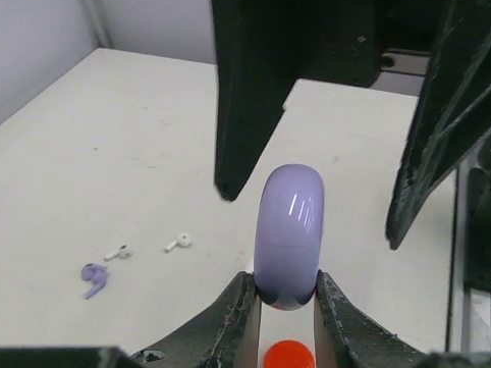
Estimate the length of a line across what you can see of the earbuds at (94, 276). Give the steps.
True size ≈ 3.4 cm
Opposite edges: (93, 263), (97, 293)
Size in pixels = √((97 - 93)² + (293 - 263)²) = 30 px
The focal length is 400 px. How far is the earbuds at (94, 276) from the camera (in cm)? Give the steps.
Depth = focal length × true size / size in pixels = 400 × 3.4 / 30 = 45.3 cm
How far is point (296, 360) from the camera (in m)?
0.371
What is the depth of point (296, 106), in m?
0.662
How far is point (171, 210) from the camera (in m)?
0.515
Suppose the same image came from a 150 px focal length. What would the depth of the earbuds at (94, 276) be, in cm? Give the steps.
Depth = focal length × true size / size in pixels = 150 × 3.4 / 30 = 17.0 cm
